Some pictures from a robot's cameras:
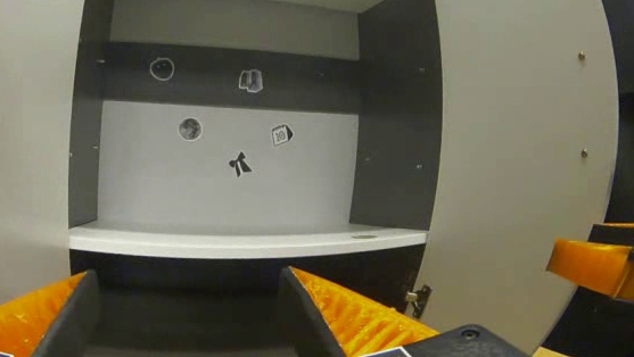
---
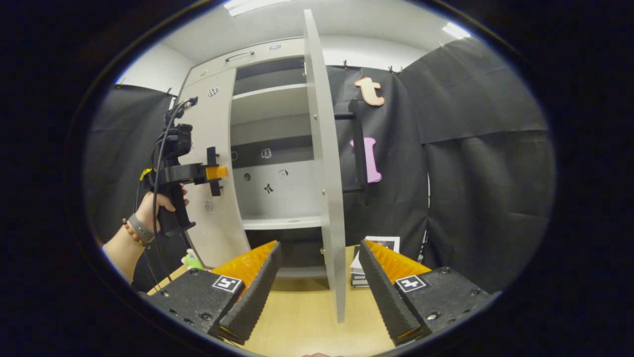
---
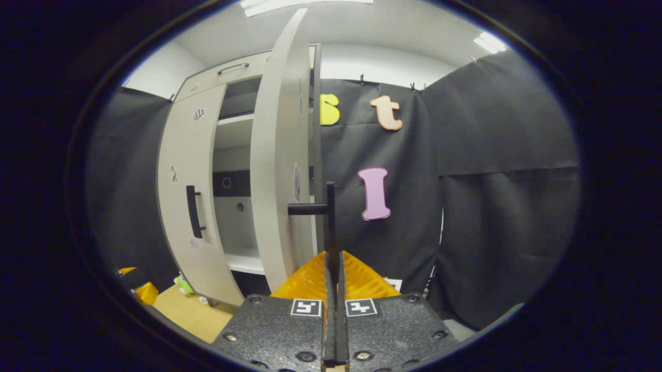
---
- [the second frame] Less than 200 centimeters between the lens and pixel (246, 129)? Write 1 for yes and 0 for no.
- 1
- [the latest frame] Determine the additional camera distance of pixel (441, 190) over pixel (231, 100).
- That's about 47.1 centimeters.
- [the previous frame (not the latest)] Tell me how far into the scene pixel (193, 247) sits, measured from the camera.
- Depth: 43.2 centimeters.
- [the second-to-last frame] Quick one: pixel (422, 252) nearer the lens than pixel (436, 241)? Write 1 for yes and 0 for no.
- 0
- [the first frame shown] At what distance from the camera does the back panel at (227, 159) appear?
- Approximately 60.6 centimeters.
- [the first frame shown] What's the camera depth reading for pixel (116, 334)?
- Looks like 42.0 centimeters.
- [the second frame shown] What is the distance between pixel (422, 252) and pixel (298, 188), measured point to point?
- 130.8 centimeters
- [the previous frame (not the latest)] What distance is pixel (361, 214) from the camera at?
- That's 96.4 centimeters.
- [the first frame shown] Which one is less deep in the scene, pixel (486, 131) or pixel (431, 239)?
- Pixel (486, 131), by the look of it.
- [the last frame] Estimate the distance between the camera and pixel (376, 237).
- Looks like 89.1 centimeters.
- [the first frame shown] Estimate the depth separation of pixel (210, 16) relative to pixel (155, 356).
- Pixel (210, 16) is farther by 11.8 centimeters.
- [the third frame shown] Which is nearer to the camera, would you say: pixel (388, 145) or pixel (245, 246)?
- Pixel (245, 246) is nearer.
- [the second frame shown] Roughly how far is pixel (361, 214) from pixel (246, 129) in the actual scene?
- About 85.4 centimeters.
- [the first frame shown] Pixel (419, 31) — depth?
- About 47.9 centimeters.
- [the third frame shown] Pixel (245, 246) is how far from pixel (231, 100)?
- Straight line: 67.3 centimeters.
